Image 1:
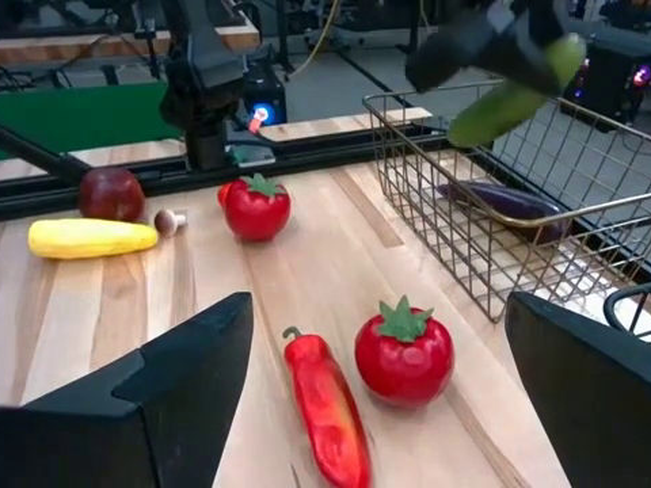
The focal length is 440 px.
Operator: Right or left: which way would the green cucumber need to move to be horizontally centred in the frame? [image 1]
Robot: Left
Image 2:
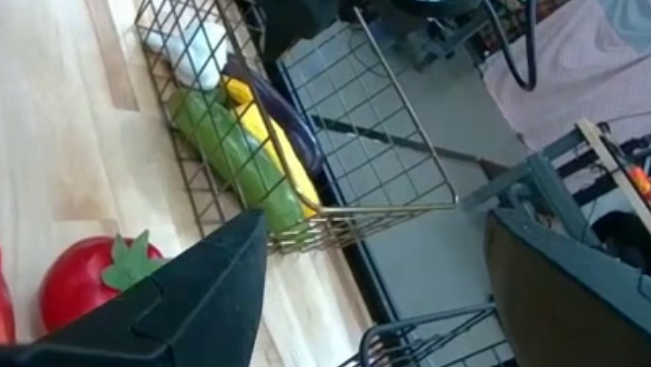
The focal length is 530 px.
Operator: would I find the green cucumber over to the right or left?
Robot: Left
